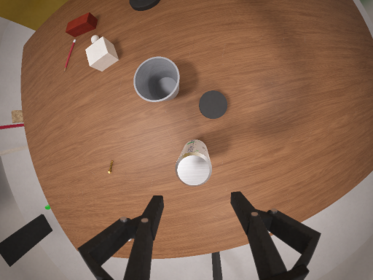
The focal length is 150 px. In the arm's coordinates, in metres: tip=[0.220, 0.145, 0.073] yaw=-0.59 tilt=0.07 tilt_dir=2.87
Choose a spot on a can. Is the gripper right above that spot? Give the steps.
Can: pixel (194, 164)
Spot straight below the gripper: (197, 169)
Offset right in the picture ≈ -0.005 m
Offset up in the picture ≈ 0.007 m
Picture right, in the arm's axes = (cos(yaw), sin(yaw)) = (cos(-0.59), sin(-0.59)) = (0.831, -0.556)
Picture up, in the arm's axes = (-sin(yaw), cos(yaw)) = (0.556, 0.831)
Move = offset right × picture right + offset up × picture up = -0.005 × (0.831, -0.556) + 0.007 × (0.556, 0.831) = (0.000, 0.009) m
Target = tip + move = (0.220, 0.145) + (0.000, 0.009) = (0.220, 0.154) m
Length of the move = √(0.000² + 0.009²) = 0.009 m
Lined up (within 0.02 m)? 0.009 < 0.02, so yes
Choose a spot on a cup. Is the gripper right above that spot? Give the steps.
Cup: pixel (157, 79)
Spot straight below the gripper: (197, 169)
Offset right in the picture ≈ -0.084 m
Offset up in the picture ≈ 0.161 m
Picture right, in the arm's axes = (cos(yaw), sin(yaw)) = (cos(-0.59), sin(-0.59)) = (0.831, -0.556)
Picture up, in the arm's axes = (-sin(yaw), cos(yaw)) = (0.556, 0.831)
Move = offset right × picture right + offset up × picture up = -0.084 × (0.831, -0.556) + 0.161 × (0.556, 0.831) = (0.020, 0.180) m
Target = tip + move = (0.220, 0.145) + (0.020, 0.180) = (0.240, 0.325) m
Length of the move = √(0.020² + 0.180²) = 0.181 m
Lined up (within 0.02 m)? 0.181 ≥ 0.02, so no
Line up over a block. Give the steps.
Block: pixel (101, 54)
Spot straight below the gripper: (197, 169)
Offset right in the picture ≈ -0.205 m
Offset up in the picture ≈ 0.234 m
Picture right, in the arm's axes = (cos(yaw), sin(yaw)) = (cos(-0.59), sin(-0.59)) = (0.831, -0.556)
Picture up, in the arm's axes = (-sin(yaw), cos(yaw)) = (0.556, 0.831)
Move = offset right × picture right + offset up × picture up = -0.205 × (0.831, -0.556) + 0.234 × (0.556, 0.831) = (-0.040, 0.308) m
Target = tip + move = (0.220, 0.145) + (-0.040, 0.308) = (0.180, 0.453) m
Length of the move = √((-0.040)² + 0.308²) = 0.311 m
Lined up already (within 0.02 m)? 0.311 ≥ 0.02, so no
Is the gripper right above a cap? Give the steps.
Cap: pixel (213, 104)
Spot straight below the gripper: (197, 169)
Offset right in the picture ≈ 0.034 m
Offset up in the picture ≈ 0.097 m
Picture right, in the arm's axes = (cos(yaw), sin(yaw)) = (cos(-0.59), sin(-0.59)) = (0.831, -0.556)
Picture up, in the arm's axes = (-sin(yaw), cos(yaw)) = (0.556, 0.831)
Move = offset right × picture right + offset up × picture up = 0.034 × (0.831, -0.556) + 0.097 × (0.556, 0.831) = (0.082, 0.062) m
Target = tip + move = (0.220, 0.145) + (0.082, 0.062) = (0.302, 0.207) m
Length of the move = √(0.082² + 0.062²) = 0.103 m
Lined up (within 0.02 m)? 0.103 ≥ 0.02, so no
